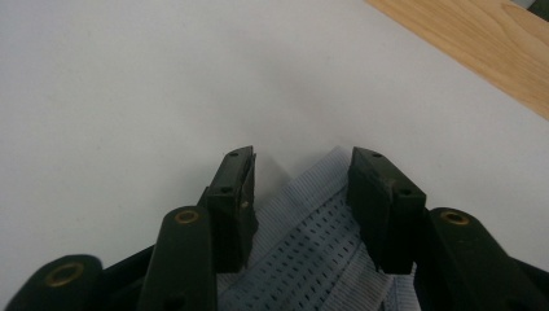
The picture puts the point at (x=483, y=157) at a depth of 12 cm.
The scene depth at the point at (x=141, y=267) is 6 cm.
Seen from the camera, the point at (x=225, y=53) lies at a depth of 14 cm.
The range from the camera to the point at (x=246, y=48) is 14 cm.
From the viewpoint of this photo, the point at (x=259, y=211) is 9 cm away.
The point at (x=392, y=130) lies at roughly 13 cm from the camera.
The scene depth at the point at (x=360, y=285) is 9 cm.
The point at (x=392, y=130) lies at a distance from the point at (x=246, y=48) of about 8 cm.
